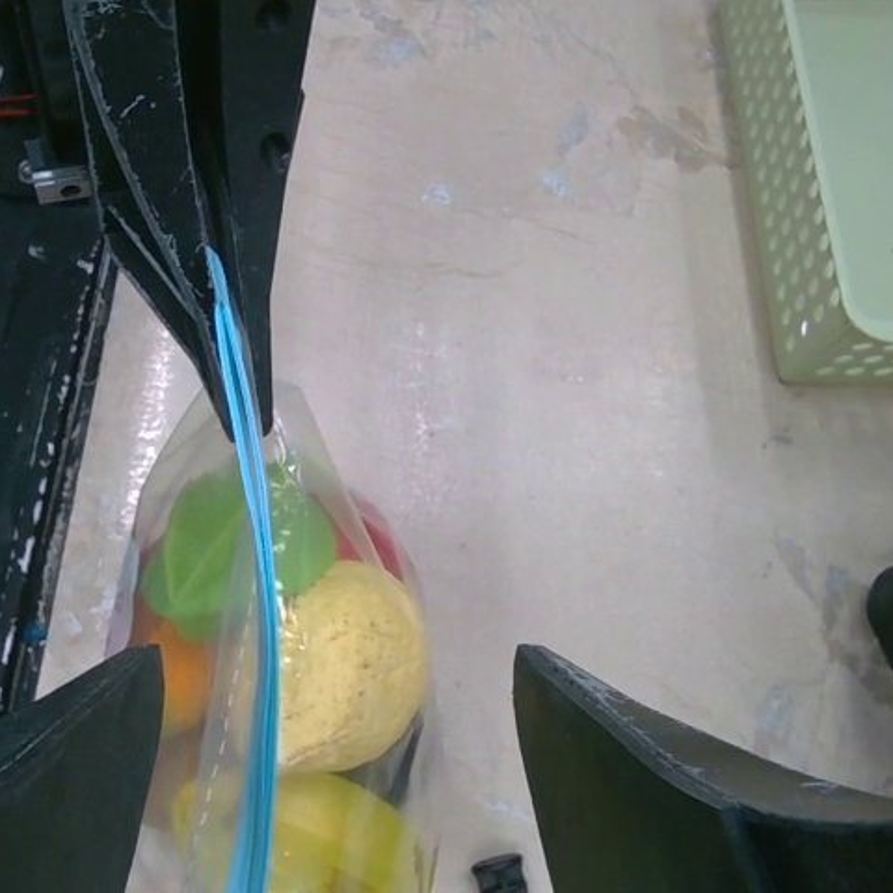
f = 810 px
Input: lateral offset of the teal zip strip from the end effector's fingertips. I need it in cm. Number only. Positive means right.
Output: -1.9
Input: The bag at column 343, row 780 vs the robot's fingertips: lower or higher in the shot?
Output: lower
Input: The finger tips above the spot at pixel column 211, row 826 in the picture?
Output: yes
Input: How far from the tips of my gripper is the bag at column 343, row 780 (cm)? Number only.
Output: 15.4
